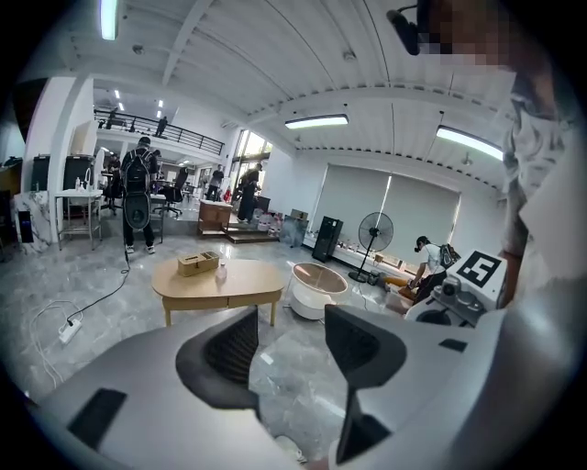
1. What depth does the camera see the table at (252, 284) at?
It's 3.2 feet away.
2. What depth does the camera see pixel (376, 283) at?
It's 8.6 feet away.
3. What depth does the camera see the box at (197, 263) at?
It's 2.8 feet away.
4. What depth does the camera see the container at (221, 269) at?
It's 3.1 feet away.
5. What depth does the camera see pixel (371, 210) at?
It's 10.6 feet away.
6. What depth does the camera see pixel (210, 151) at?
It's 22.9 feet away.
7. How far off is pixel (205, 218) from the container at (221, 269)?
~6.9 feet
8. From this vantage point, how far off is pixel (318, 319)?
I'd estimate 4.5 feet.
